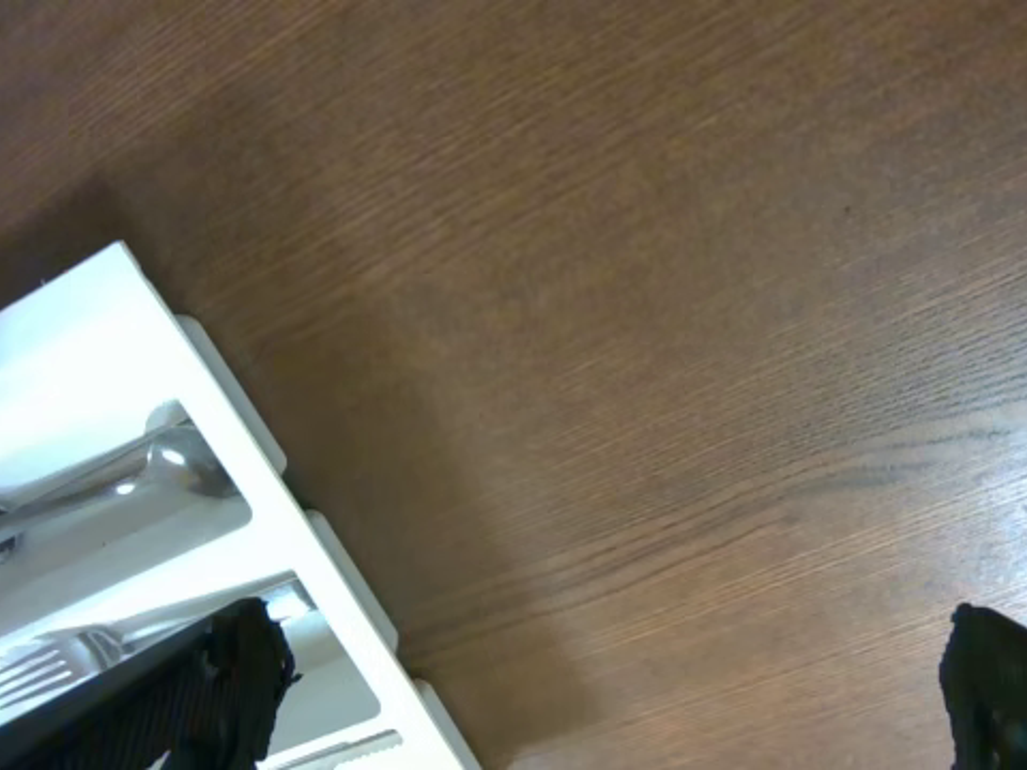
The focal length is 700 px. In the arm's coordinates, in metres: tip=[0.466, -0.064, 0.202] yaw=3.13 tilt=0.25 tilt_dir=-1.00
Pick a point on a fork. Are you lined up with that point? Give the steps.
Fork: at (82, 651)
Where the gripper would land: (680, 357)
Gap right in the image ≈ -0.325 m
Gap up in the image ≈ -0.177 m
Image right, in the arm's axes = (cos(yaw), sin(yaw)) = (cos(3.13), sin(3.13)) = (-1.000, 0.012)
Image up, in the arm's axes = (-sin(yaw), cos(yaw)) = (-0.012, -1.000)
Move = gap right × image right + gap up × image up = -0.325 × (-1.000, 0.012) + (-0.177) × (-0.012, -1.000) = (0.327, 0.173) m
Target = tip + move = (0.466, -0.064) + (0.327, 0.173) = (0.793, 0.109) m
Length of the move = √(0.327² + 0.173²) = 0.370 m
Lined up (within 0.02 m)? 0.370 ≥ 0.02, so no
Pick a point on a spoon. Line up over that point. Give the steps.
Spoon: at (167, 460)
Where the gripper would land: (680, 357)
Gap right in the image ≈ -0.253 m
Gap up in the image ≈ -0.060 m
Image right, in the arm's axes = (cos(yaw), sin(yaw)) = (cos(3.13), sin(3.13)) = (-1.000, 0.012)
Image up, in the arm's axes = (-sin(yaw), cos(yaw)) = (-0.012, -1.000)
Move = gap right × image right + gap up × image up = -0.253 × (-1.000, 0.012) + (-0.060) × (-0.012, -1.000) = (0.254, 0.057) m
Target = tip + move = (0.466, -0.064) + (0.254, 0.057) = (0.720, -0.007) m
Length of the move = √(0.254² + 0.057²) = 0.260 m
Lined up before moving (within 0.02 m)? 0.260 ≥ 0.02, so no
